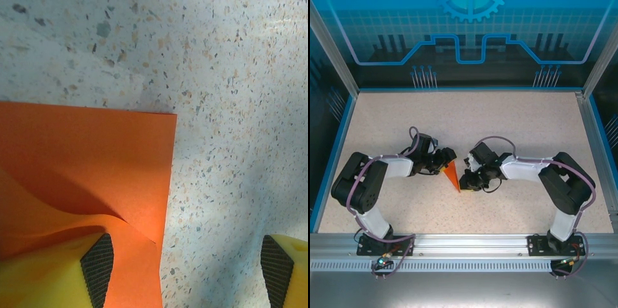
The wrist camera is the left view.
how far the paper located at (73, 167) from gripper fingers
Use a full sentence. Right now, the paper located at (73, 167) is 1.9 inches from the gripper tips.
